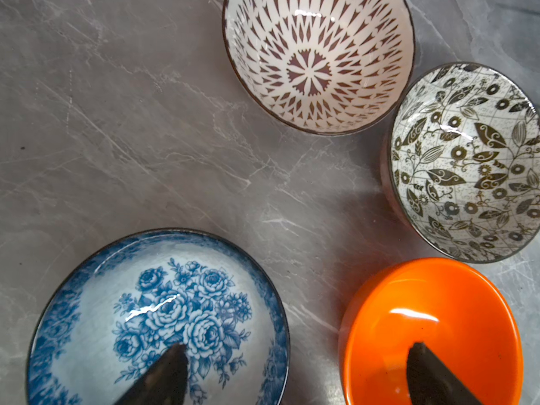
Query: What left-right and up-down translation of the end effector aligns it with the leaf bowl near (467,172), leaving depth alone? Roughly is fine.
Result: Right 0.13 meters, up 0.00 meters.
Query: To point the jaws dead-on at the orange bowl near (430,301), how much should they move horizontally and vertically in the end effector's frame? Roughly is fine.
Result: Right 0.09 meters, down 0.06 meters.
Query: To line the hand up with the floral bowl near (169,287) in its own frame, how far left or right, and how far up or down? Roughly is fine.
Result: Left 0.08 meters, down 0.04 meters.
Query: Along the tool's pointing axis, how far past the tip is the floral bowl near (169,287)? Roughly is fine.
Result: 0.08 meters.
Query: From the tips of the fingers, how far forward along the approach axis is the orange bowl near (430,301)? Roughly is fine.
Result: 0.08 meters.
